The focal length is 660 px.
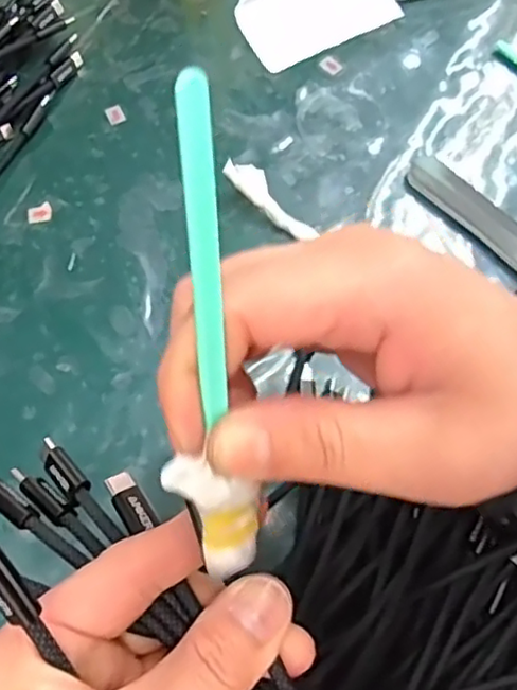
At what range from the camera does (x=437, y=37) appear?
0.393m

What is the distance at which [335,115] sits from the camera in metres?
0.372

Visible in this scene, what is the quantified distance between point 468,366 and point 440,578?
0.499 feet

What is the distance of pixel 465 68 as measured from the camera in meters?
0.382

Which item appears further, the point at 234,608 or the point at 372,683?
the point at 372,683

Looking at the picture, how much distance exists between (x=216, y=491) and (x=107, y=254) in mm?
214

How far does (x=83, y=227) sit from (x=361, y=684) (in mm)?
245

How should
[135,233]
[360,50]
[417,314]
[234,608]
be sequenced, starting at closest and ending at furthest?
1. [417,314]
2. [234,608]
3. [135,233]
4. [360,50]

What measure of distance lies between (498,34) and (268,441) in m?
0.350

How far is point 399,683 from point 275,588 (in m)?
0.112

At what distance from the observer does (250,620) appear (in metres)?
0.167

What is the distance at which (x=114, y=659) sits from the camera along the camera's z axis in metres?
0.176

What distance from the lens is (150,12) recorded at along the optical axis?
39.7 cm

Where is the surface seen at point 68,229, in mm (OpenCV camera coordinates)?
(-102, -62, 345)

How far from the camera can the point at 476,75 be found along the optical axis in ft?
1.251

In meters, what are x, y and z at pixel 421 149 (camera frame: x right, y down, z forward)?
(0.088, -0.107, 0.361)

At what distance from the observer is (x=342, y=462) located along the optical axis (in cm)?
14.7

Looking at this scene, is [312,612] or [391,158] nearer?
[312,612]

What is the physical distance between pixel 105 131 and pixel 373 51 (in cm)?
16.7

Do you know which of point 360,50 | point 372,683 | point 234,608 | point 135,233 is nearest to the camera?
point 234,608

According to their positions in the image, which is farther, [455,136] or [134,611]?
[455,136]

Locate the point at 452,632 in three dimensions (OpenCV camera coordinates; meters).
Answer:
(0.071, 0.105, 0.259)

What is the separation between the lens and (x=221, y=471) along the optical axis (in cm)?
15.1
